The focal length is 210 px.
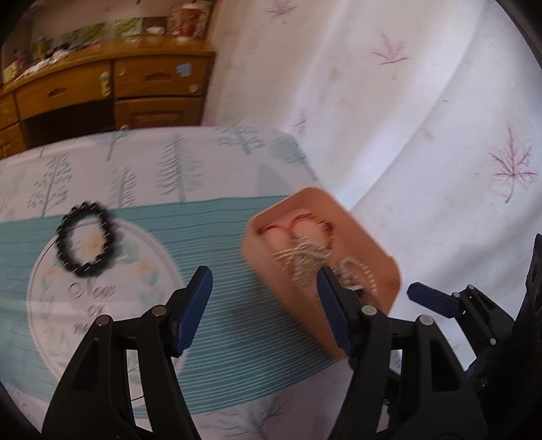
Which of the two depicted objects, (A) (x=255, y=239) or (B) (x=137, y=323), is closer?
(B) (x=137, y=323)

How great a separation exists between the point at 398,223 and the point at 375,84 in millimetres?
202

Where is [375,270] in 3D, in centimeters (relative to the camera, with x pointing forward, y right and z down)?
(26.1, 15.8, 8.0)

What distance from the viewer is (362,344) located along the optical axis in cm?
5.8

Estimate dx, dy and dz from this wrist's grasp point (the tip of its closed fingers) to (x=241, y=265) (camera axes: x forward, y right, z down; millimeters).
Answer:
(89, -26, 20)

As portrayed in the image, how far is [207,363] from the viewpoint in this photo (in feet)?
0.483

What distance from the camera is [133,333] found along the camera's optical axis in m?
0.058

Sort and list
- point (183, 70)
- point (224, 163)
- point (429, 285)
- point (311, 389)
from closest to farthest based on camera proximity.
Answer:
point (311, 389) → point (429, 285) → point (224, 163) → point (183, 70)

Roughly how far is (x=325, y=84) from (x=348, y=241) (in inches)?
11.26

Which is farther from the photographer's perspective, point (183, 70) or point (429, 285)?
point (183, 70)

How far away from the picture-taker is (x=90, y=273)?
14.9 centimetres

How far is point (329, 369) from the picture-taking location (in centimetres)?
17.4

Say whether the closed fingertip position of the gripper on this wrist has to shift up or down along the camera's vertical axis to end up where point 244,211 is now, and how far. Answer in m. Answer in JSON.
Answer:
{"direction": "up", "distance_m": 0.040}

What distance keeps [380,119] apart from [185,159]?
11.31 inches

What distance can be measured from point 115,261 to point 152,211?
0.075 metres

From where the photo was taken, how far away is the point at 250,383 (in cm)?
14.7

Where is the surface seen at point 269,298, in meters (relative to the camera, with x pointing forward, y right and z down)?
(0.207, 0.005, 0.087)

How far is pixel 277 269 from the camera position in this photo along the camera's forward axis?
19.3cm

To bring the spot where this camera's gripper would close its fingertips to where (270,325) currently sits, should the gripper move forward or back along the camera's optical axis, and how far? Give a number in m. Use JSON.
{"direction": "forward", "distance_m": 0.059}

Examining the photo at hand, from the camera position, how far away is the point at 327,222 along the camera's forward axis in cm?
29.5

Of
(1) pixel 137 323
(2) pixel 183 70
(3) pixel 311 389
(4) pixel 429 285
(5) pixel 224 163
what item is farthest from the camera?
(2) pixel 183 70

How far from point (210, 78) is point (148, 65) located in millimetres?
236

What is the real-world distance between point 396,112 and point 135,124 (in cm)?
84.0

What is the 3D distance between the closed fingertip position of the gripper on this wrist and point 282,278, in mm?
70

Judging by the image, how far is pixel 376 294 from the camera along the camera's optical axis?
0.233m

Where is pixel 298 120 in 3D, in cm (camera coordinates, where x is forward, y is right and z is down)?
(42.3, 7.3, -21.0)
